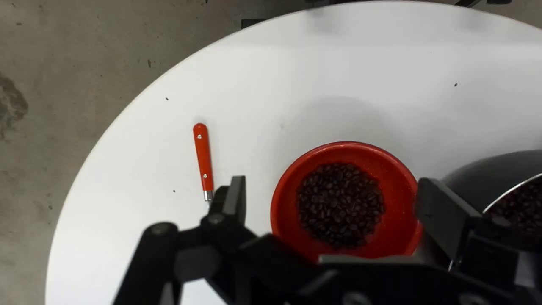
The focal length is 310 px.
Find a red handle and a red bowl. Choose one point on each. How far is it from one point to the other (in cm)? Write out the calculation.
Red handle: pixel (200, 128), depth ≈ 38.3 cm
Red bowl: pixel (394, 240), depth ≈ 35.5 cm
Gap in the image plane ≈ 26.3 cm
Depth gap = 38.3 - 35.5 = 2.8 cm
Distance = sqrt(gap in the image plane^2 + depth gap^2) = sqrt(26.3^2 + 2.8^2) = 26.4 cm
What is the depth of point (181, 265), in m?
0.11
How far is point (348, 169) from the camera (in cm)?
37.5
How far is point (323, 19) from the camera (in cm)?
36.6
